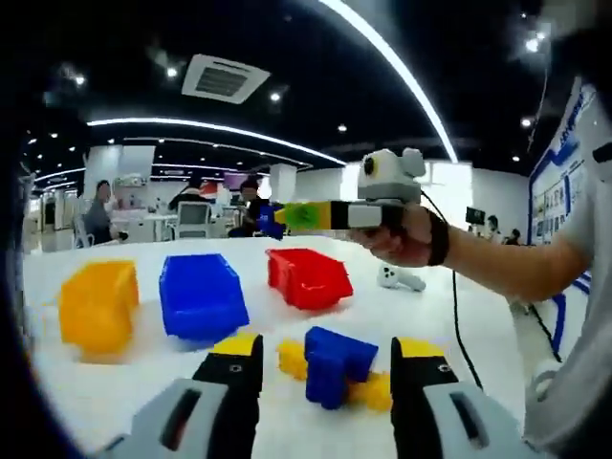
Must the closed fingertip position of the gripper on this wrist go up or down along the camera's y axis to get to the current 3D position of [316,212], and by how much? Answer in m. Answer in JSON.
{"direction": "up", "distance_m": 0.080}

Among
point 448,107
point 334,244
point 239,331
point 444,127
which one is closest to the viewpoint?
point 239,331

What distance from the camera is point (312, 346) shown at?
16.3 centimetres

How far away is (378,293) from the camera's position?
1.473 feet

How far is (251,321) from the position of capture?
282mm

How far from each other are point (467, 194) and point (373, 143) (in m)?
2.48

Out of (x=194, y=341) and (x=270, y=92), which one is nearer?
(x=194, y=341)

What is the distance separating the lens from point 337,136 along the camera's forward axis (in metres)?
3.94

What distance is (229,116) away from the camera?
2816 mm

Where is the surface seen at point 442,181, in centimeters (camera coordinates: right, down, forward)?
(291.9, -157.7, 400.6)

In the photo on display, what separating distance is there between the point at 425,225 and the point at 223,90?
108.06 inches

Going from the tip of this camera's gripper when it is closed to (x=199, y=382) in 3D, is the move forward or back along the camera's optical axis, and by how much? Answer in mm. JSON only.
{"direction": "back", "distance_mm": 72}

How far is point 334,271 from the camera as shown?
401 mm

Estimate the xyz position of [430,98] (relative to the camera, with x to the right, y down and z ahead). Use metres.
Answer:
(1.536, -2.074, 1.908)

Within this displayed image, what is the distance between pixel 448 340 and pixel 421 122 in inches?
148.76

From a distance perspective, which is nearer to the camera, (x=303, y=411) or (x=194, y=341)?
(x=303, y=411)

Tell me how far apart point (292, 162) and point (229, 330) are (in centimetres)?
594.0

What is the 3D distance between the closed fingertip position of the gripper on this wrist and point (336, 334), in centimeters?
6.1

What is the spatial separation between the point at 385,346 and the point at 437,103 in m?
3.28

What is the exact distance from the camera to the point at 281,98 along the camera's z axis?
2433 millimetres

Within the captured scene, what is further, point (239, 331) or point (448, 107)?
point (448, 107)

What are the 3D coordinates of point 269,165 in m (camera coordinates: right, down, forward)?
(-1.574, -2.502, 5.722)

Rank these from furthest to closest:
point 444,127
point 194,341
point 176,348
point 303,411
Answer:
1. point 444,127
2. point 194,341
3. point 176,348
4. point 303,411

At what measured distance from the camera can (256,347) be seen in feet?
0.30

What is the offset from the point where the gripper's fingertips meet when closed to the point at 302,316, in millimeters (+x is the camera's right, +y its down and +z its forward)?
(-26, 65, 194)

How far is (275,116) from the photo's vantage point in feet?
9.96

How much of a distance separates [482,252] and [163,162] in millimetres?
6309
